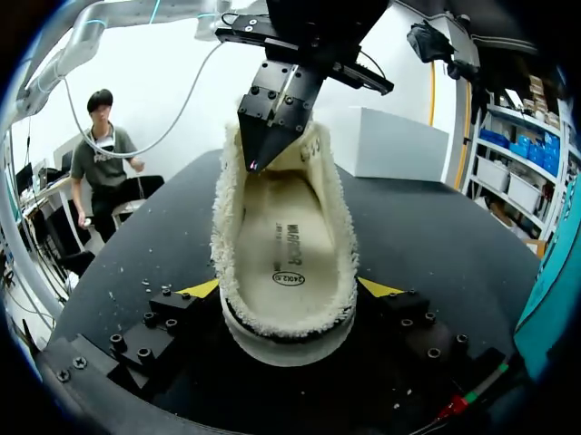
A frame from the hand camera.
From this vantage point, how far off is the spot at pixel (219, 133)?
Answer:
I'd estimate 133.5cm.
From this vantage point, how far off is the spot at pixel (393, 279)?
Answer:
I'd estimate 13.3cm.
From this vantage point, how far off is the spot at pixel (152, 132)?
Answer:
I'd estimate 119.2cm.
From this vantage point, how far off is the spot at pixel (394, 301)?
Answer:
I'd estimate 7.0cm.
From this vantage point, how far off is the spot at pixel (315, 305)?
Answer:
I'd estimate 8.3cm.
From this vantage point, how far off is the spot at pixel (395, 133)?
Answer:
I'd estimate 33.3cm.
